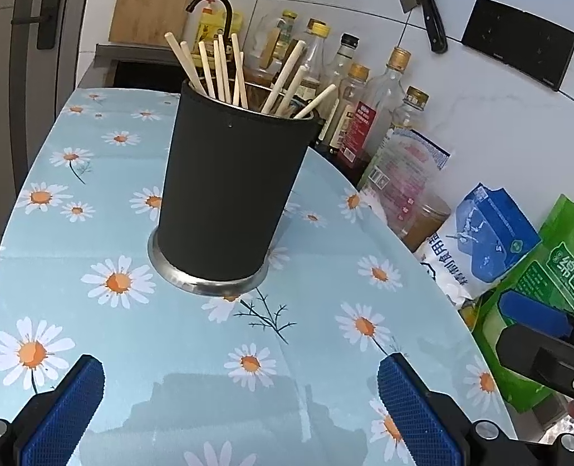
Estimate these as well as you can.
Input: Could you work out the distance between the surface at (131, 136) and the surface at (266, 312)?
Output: ~14.8 in
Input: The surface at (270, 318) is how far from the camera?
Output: ~11.5 in
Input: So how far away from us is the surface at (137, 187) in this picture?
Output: ~15.2 in
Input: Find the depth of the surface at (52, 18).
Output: ~31.6 in
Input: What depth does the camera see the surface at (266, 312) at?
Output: ~11.7 in
